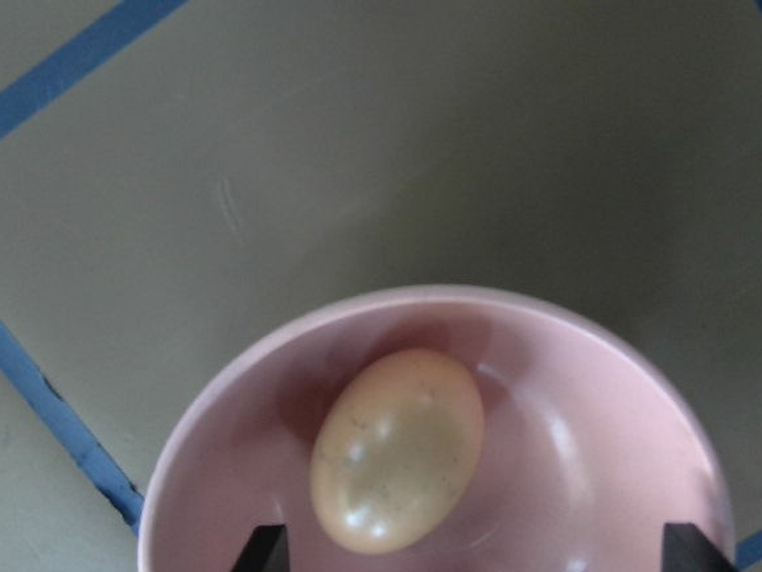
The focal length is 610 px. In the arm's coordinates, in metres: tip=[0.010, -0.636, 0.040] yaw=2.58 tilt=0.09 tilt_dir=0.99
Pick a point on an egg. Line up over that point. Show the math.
Egg: pixel (398, 445)
Spot straight below the gripper: (464, 491)
Gap right in the picture ~ -0.018 m
Gap up in the picture ~ 0.025 m
Picture right, in the arm's axes = (cos(yaw), sin(yaw)) = (cos(2.58), sin(2.58)) = (-0.846, 0.533)
Picture up, in the arm's axes = (-sin(yaw), cos(yaw)) = (-0.533, -0.846)
Move = gap right * picture right + gap up * picture up = -0.018 * (-0.846, 0.533) + 0.025 * (-0.533, -0.846) = (0.002, -0.031) m
Target = tip + move = (0.010, -0.636) + (0.002, -0.031) = (0.012, -0.667) m
Length of the move = sqrt(0.002**2 + (-0.031)**2) = 0.031 m
Lined up before the move (within 0.02 m)? 0.031 >= 0.02, so no
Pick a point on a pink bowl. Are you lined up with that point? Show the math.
Pink bowl: pixel (597, 456)
Spot straight below the gripper: (464, 491)
Gap right in the picture ~ 0.037 m
Gap up in the picture ~ 0.017 m
Picture right, in the arm's axes = (cos(yaw), sin(yaw)) = (cos(2.58), sin(2.58)) = (-0.846, 0.533)
Picture up, in the arm's axes = (-sin(yaw), cos(yaw)) = (-0.533, -0.846)
Move = gap right * picture right + gap up * picture up = 0.037 * (-0.846, 0.533) + 0.017 * (-0.533, -0.846) = (-0.040, 0.005) m
Target = tip + move = (0.010, -0.636) + (-0.040, 0.005) = (-0.030, -0.631) m
Length of the move = sqrt((-0.040)**2 + 0.005**2) = 0.040 m
Lined up (within 0.02 m)? 0.040 >= 0.02, so no
